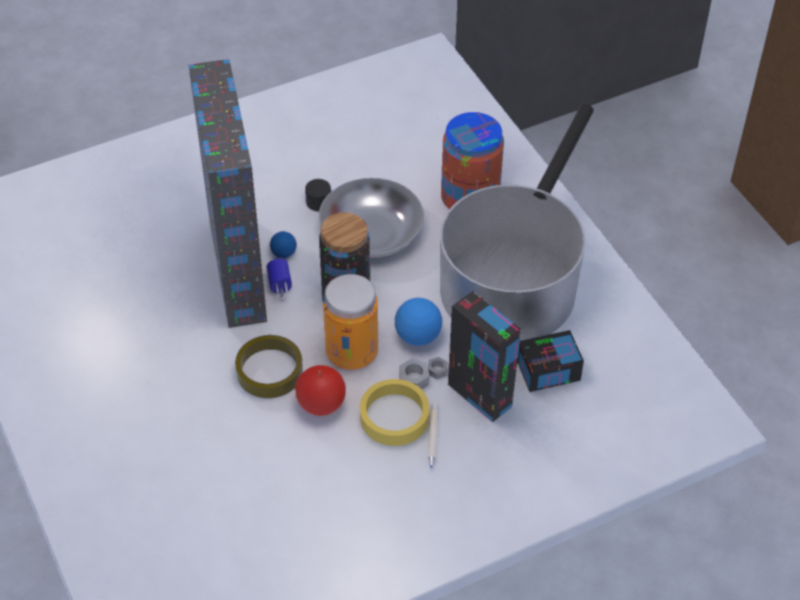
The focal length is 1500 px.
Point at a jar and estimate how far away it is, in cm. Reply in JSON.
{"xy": [350, 322], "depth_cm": 197.7}
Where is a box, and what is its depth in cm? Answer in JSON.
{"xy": [229, 191], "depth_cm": 190.1}
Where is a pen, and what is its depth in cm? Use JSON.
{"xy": [433, 433], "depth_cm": 198.0}
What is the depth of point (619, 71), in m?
3.64
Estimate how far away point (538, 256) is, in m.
2.19
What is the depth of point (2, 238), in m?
2.21
